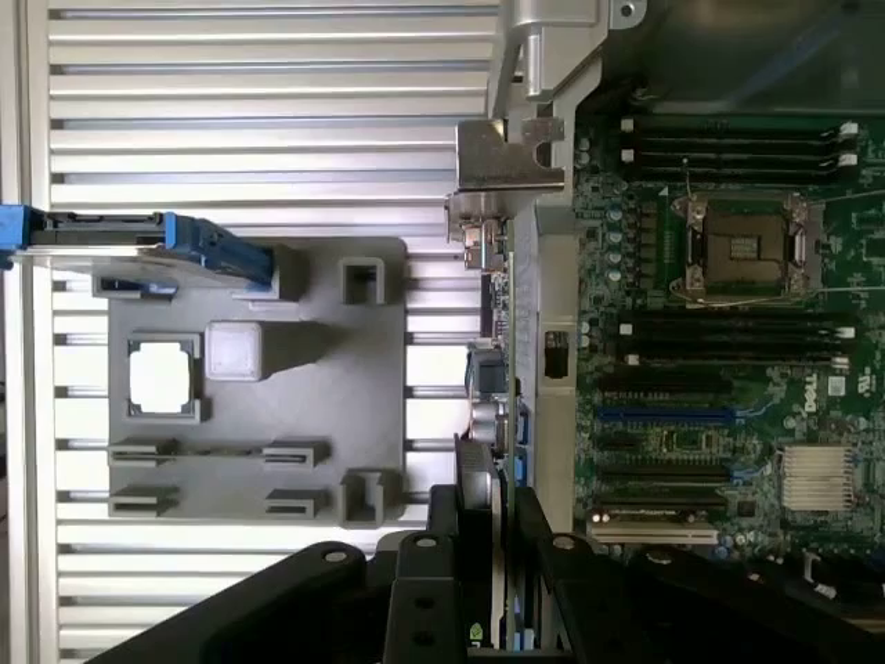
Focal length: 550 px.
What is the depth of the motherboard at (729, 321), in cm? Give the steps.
Real span ≈ 30.6 cm
Edge pixels: (729, 118), (729, 560)
Span in the image = 560 - 118 = 442 px
Depth = focal length · real span / span in the image = 550 · 30.6 / 442 = 38.1 cm
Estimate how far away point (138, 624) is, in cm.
41.5
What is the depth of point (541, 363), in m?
0.230
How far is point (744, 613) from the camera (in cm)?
8.4
